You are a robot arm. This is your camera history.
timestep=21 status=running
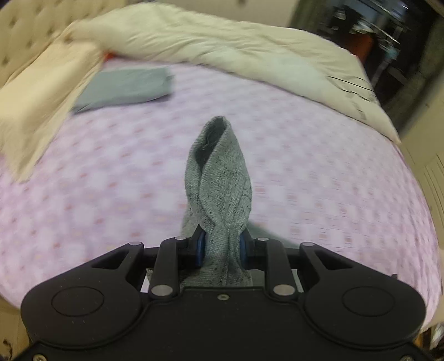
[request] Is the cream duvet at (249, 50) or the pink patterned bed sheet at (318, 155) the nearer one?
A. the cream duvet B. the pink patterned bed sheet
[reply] B. the pink patterned bed sheet
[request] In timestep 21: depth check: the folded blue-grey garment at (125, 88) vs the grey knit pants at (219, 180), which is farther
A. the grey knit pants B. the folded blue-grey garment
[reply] B. the folded blue-grey garment
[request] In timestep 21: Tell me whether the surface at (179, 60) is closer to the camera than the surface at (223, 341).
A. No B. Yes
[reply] A. No
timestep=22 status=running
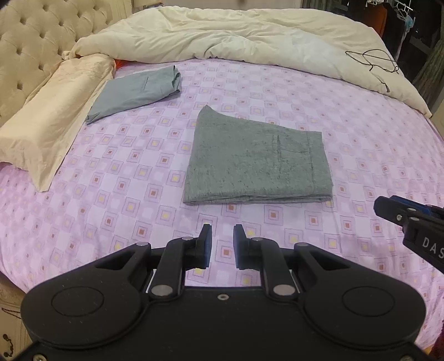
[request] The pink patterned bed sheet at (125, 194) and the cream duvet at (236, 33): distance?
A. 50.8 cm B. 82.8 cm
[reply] B. 82.8 cm
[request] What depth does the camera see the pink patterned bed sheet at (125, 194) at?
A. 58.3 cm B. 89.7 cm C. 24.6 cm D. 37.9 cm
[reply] D. 37.9 cm
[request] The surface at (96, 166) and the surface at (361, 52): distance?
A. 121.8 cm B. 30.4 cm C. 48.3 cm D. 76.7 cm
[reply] A. 121.8 cm
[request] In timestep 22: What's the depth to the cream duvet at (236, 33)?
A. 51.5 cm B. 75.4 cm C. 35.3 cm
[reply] B. 75.4 cm
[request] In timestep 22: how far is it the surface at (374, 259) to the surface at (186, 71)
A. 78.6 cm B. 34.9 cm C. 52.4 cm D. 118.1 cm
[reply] A. 78.6 cm
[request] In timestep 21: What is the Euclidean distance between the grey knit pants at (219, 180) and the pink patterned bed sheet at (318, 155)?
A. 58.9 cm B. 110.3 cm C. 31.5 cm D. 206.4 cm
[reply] A. 58.9 cm
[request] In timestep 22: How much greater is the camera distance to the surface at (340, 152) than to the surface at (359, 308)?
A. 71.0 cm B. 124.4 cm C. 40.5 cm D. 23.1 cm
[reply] C. 40.5 cm
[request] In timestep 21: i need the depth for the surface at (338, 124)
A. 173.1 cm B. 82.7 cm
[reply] B. 82.7 cm
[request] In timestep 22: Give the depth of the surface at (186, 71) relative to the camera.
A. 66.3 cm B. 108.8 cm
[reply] A. 66.3 cm
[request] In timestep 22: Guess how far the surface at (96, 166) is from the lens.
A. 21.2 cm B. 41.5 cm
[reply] B. 41.5 cm
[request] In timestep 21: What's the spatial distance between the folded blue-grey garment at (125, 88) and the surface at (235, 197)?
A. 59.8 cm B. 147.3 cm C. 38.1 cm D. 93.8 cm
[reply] A. 59.8 cm
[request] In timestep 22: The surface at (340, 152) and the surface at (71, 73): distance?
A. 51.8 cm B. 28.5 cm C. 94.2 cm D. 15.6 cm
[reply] C. 94.2 cm
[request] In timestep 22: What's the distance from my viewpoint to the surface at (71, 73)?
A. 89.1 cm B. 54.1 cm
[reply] B. 54.1 cm
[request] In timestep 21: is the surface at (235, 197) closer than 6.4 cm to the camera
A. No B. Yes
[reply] A. No
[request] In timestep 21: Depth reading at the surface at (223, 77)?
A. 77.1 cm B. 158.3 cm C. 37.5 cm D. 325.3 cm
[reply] A. 77.1 cm
